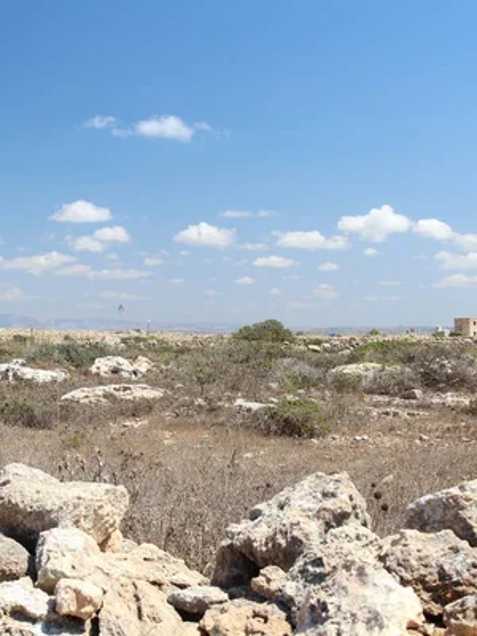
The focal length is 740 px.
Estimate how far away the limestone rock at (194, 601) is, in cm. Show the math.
Opposite edges: (167, 599), (229, 599)
True span ~ 30.1 cm
Apparent span = 229 - 167 = 62 px
Distance from the camera = focal length * true span / apparent span = 740 * 30.1 / 62 = 359.3 cm
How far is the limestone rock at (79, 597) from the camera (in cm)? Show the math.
Opposite edges: (54, 599), (103, 599)
True span ~ 22.2 cm
Apparent span = 103 - 54 = 49 px
Distance from the camera = focal length * true span / apparent span = 740 * 22.2 / 49 = 335.3 cm
